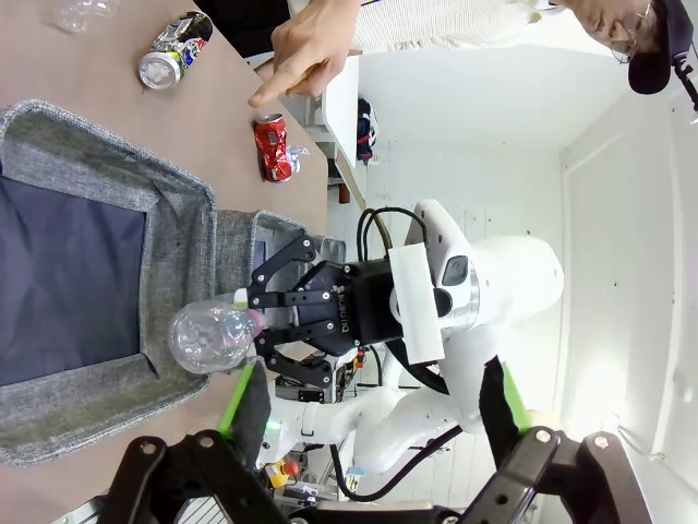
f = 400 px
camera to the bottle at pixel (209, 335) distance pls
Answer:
About 25.1 centimeters
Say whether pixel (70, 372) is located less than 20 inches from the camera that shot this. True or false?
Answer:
True
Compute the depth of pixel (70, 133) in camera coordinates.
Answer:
About 22.5 centimeters
